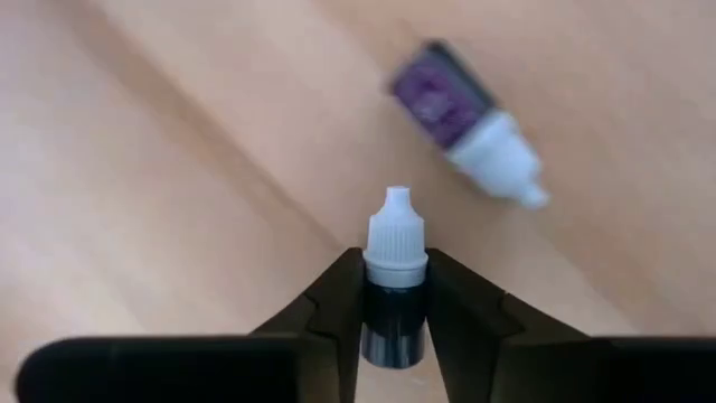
Find the real distance, not the image one, between point (535, 224) and the small dark bottle at (394, 302). Say it as you would aloud. Answer: forty-four millimetres
What distance separates point (142, 33) from the camera? Say it as you would aloud. Answer: one hundred five millimetres
Which one is farther, camera-wise: point (295, 202) or point (441, 366)? Answer: point (295, 202)
